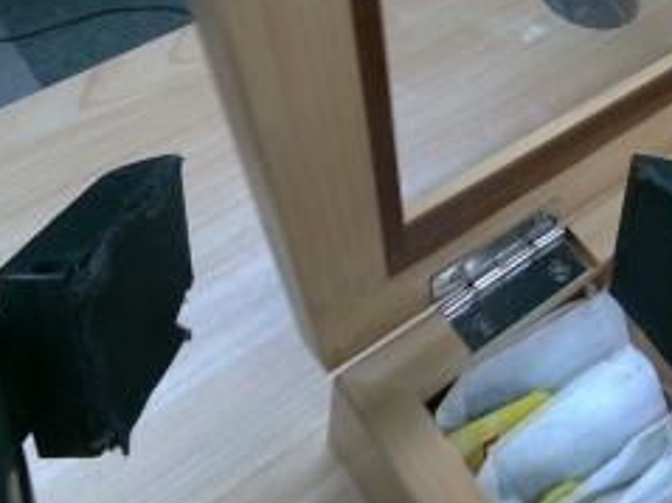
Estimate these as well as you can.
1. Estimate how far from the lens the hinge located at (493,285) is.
13.7 cm
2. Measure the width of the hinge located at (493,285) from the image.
1.8 cm
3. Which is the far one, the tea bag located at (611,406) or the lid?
The lid
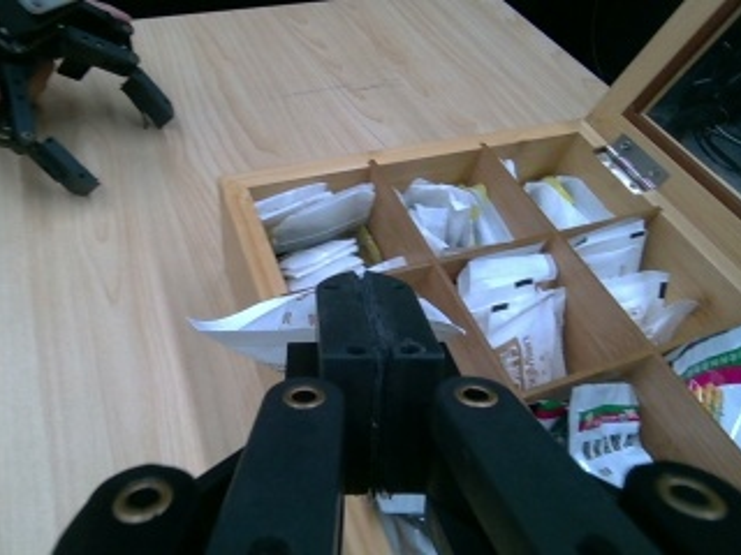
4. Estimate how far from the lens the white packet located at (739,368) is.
22.2 cm
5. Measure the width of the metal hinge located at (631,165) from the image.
2.1 cm
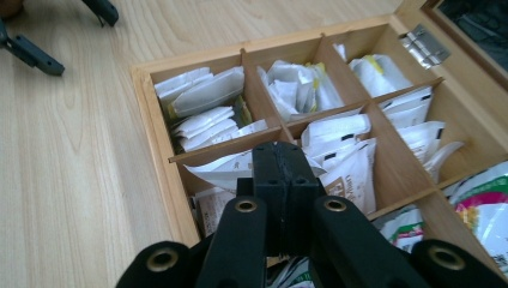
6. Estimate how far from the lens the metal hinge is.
21.4 cm
